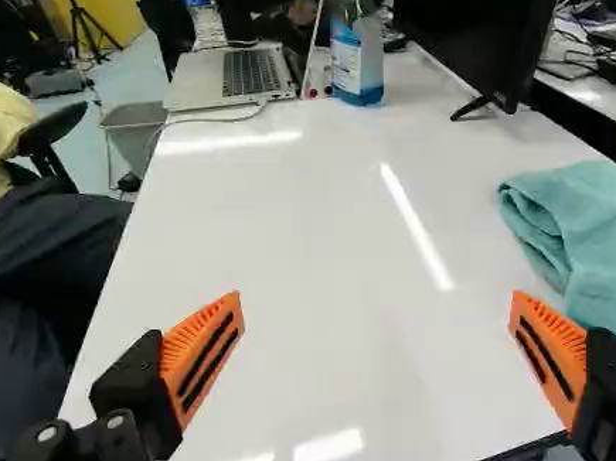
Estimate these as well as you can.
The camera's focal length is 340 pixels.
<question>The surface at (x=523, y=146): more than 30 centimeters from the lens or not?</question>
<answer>Yes</answer>
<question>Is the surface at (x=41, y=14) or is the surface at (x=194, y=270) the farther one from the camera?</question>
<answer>The surface at (x=41, y=14), it's more distant.</answer>
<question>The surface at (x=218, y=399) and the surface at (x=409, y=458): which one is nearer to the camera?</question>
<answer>Closer: the surface at (x=409, y=458)</answer>
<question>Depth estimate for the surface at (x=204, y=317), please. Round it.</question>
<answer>That's 16 centimeters.</answer>
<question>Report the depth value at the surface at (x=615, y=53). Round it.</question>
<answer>66 centimeters.</answer>
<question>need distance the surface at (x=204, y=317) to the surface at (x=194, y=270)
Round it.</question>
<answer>I'd say 18 centimeters.</answer>
